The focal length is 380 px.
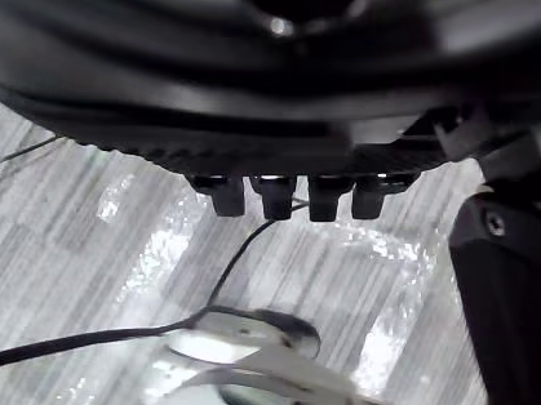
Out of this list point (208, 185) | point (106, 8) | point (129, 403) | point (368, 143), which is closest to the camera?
point (106, 8)

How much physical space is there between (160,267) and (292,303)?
0.211m

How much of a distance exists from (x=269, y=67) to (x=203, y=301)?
570 mm

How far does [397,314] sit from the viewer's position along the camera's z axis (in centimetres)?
58.5

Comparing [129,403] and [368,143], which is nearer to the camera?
[368,143]

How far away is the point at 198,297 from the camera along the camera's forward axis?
0.590 meters

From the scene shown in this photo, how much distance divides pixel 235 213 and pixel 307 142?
81 millimetres

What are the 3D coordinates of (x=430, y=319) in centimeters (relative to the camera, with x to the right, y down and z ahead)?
(25.8, 18.8, 58.7)

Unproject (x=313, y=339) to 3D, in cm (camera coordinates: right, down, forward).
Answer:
(6.6, 21.4, 57.7)

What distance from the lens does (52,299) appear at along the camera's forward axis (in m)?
0.601

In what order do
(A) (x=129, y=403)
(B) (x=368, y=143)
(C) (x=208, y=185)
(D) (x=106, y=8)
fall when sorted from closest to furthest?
(D) (x=106, y=8), (B) (x=368, y=143), (C) (x=208, y=185), (A) (x=129, y=403)

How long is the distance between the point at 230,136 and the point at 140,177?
1.930 feet

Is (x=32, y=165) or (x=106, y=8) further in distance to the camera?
(x=32, y=165)

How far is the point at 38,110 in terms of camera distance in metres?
0.068

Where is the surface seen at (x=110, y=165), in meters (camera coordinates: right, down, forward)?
(-0.247, -0.055, 0.631)

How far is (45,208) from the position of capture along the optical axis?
0.626 m

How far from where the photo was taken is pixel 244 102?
59mm

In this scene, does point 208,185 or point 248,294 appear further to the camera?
point 248,294

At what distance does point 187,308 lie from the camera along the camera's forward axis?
58.8 cm

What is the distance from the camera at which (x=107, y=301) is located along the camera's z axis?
59.9 centimetres

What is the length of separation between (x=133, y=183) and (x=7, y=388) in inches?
14.15

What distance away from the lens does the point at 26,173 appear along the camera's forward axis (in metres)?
0.636

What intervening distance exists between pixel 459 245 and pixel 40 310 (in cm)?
67.0
